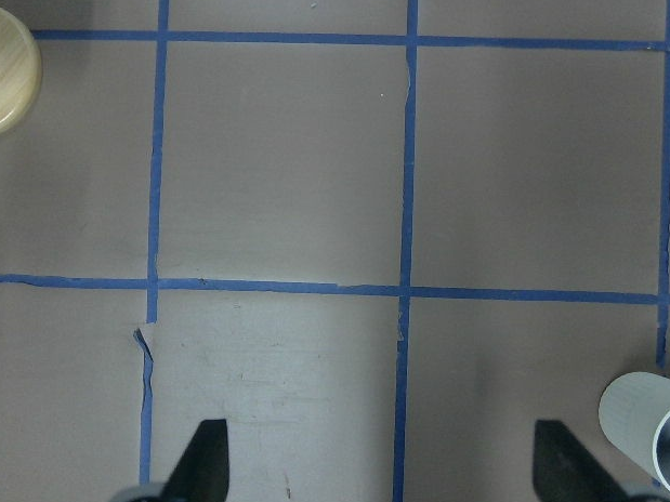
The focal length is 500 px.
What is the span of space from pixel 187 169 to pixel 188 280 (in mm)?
107

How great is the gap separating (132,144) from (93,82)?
0.07 meters

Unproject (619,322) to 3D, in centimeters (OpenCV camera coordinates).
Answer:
(26.7, 6.7, 46.6)

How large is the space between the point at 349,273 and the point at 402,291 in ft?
0.17

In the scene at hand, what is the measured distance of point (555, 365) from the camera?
468mm

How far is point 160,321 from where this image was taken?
0.48 metres

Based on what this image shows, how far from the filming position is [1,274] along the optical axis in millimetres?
488

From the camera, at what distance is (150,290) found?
482 mm

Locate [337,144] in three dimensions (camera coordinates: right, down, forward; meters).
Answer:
(0.002, -0.102, 0.477)

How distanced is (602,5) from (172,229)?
0.46 metres

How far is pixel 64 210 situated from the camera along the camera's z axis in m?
0.49

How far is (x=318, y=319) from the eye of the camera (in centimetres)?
47.6

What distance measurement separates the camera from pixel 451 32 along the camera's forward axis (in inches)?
18.67

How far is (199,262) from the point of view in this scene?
0.48 meters

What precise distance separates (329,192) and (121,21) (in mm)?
262

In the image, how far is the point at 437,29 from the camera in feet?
1.56

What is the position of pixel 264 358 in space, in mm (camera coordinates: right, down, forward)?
(-67, 103, 478)

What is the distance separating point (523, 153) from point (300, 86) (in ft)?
0.72
